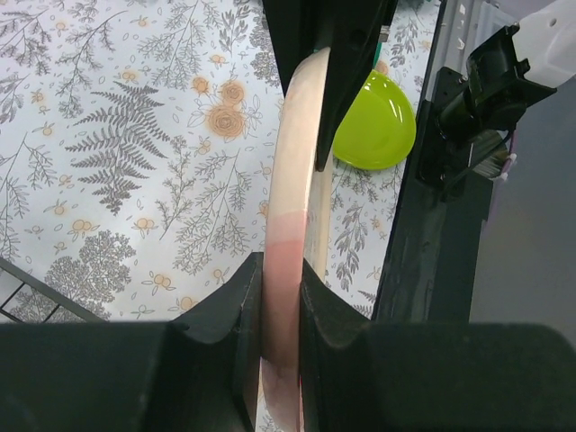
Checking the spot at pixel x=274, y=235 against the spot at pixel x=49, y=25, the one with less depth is the spot at pixel x=274, y=235.
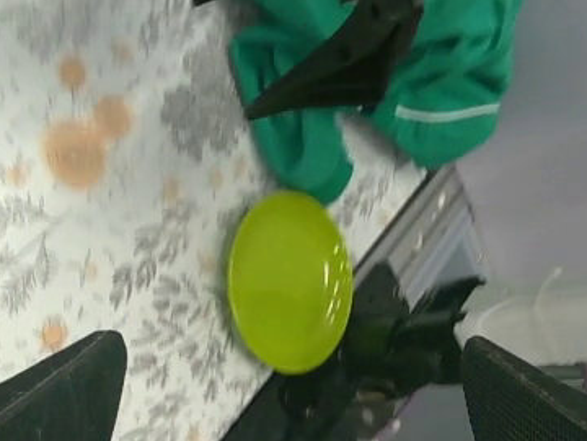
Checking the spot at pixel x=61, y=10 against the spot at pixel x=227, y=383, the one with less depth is the spot at pixel x=61, y=10.
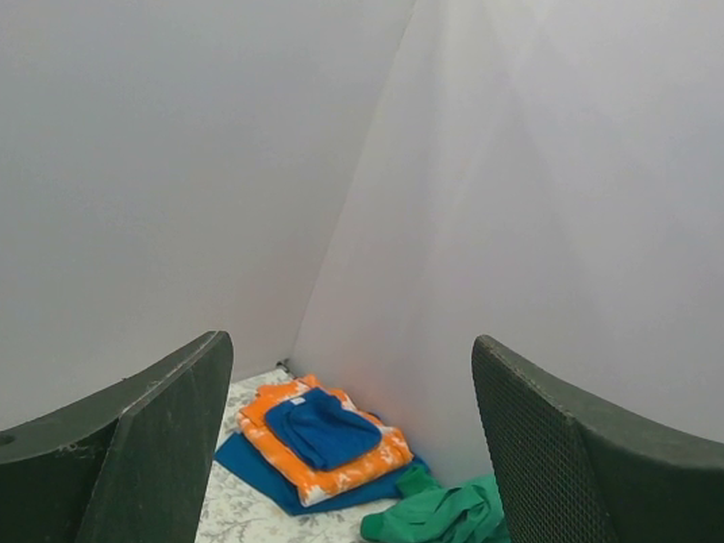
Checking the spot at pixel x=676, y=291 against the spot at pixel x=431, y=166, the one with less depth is the spot at pixel x=676, y=291.
